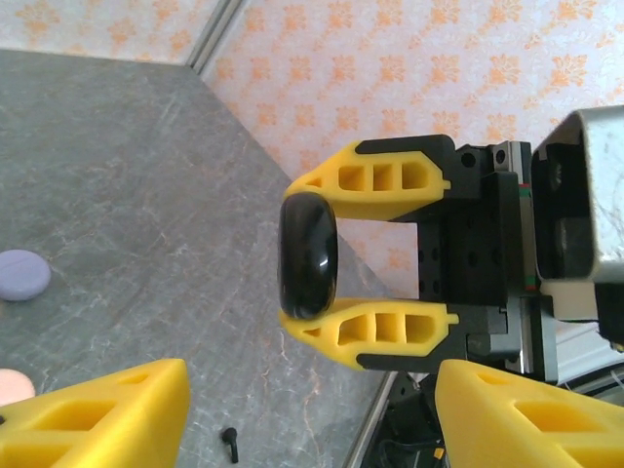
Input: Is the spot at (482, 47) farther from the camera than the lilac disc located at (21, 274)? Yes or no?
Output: yes
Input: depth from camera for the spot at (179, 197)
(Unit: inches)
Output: Looking through the camera, the spot at (179, 197) is about 22.0 inches away.
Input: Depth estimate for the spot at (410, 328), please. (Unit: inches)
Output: From the viewpoint of this photo, the spot at (410, 328) is 5.9 inches away.
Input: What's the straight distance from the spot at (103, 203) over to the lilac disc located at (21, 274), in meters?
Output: A straight line from the spot at (103, 203) to the lilac disc located at (21, 274) would be 0.147 meters long.
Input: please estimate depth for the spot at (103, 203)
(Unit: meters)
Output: In camera coordinates, the spot at (103, 203) has a depth of 0.468 meters.
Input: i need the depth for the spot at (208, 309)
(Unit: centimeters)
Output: From the lens, the spot at (208, 309) is about 47.2 centimeters away.
